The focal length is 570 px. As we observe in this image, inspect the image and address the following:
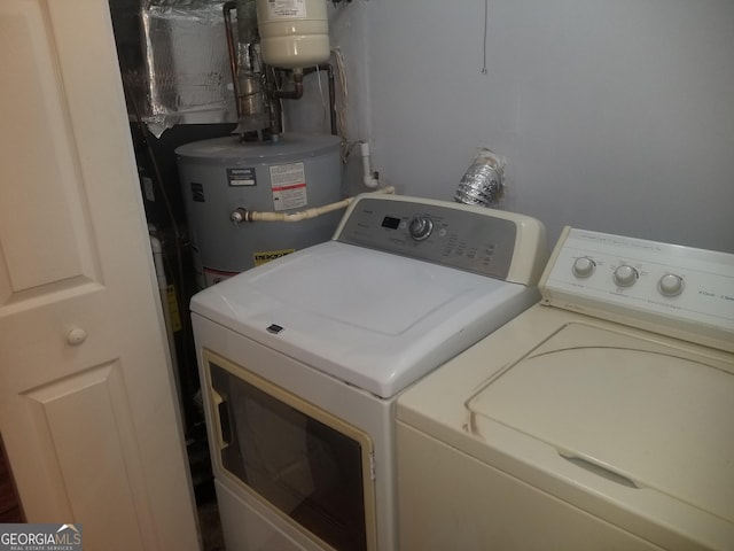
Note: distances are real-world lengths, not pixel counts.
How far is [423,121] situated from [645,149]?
2.04 ft

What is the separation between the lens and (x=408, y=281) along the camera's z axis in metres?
1.26

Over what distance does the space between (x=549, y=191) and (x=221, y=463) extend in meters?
1.08

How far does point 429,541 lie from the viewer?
94cm

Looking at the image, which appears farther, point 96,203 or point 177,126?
point 177,126

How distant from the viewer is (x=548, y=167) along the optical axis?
4.70ft

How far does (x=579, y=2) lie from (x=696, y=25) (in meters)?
0.25

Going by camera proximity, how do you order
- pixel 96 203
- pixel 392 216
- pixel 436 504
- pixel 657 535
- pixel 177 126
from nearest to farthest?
pixel 657 535, pixel 436 504, pixel 96 203, pixel 392 216, pixel 177 126

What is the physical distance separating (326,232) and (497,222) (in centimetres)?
59

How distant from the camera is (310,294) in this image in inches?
48.7

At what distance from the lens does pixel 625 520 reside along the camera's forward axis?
0.68 m

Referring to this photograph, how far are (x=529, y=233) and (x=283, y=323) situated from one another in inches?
22.3

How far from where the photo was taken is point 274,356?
111 cm

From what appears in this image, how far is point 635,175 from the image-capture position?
51.0 inches

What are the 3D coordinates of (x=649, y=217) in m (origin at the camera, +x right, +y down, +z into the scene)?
(0.65, -0.13, 1.30)

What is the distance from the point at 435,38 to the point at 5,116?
1.06m

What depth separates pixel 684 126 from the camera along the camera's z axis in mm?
1202

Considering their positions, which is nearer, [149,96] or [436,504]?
[436,504]

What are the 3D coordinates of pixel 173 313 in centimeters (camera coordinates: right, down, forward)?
(-63, 12, 184)

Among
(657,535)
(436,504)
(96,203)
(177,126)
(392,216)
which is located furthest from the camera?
(177,126)

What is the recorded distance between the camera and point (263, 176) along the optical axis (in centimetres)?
152

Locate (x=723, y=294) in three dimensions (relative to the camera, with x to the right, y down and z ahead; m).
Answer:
(0.63, 0.03, 1.01)

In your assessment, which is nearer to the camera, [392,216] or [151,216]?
[392,216]
